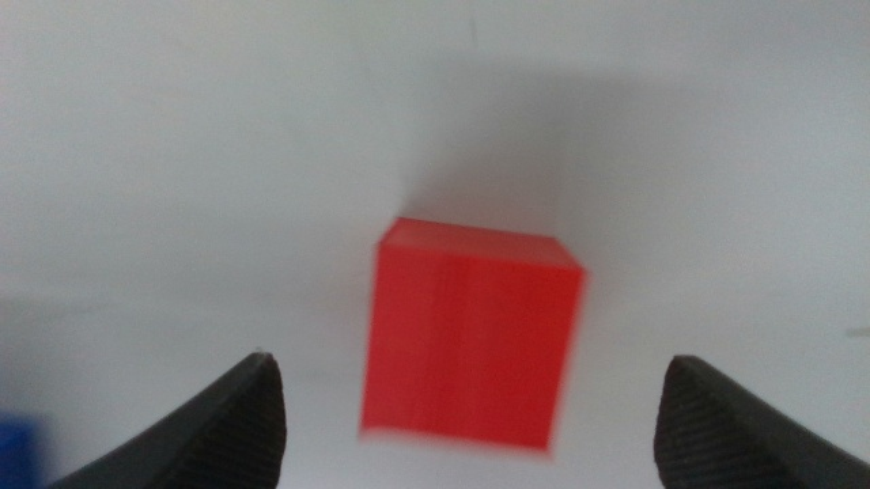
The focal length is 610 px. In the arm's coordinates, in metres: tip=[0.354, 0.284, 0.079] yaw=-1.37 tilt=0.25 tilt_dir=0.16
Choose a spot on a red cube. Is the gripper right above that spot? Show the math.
Red cube: pixel (479, 285)
Where the gripper would land: (458, 374)
Error right in the picture ≈ 0.004 m
Error up in the picture ≈ 0.021 m
Picture right, in the arm's axes = (cos(yaw), sin(yaw)) = (cos(-1.37), sin(-1.37)) = (0.199, -0.980)
Picture up, in the arm's axes = (-sin(yaw), cos(yaw)) = (0.980, 0.199)
Move = error right × picture right + error up × picture up = 0.004 × (0.199, -0.980) + 0.021 × (0.980, 0.199) = (0.021, 0.000) m
Target = tip + move = (0.354, 0.284) + (0.021, 0.000) = (0.375, 0.284) m
Distance to move = √(0.021² + 0.000²) = 0.021 m
Lined up (within 0.02 m)? 0.021 ≥ 0.02, so no
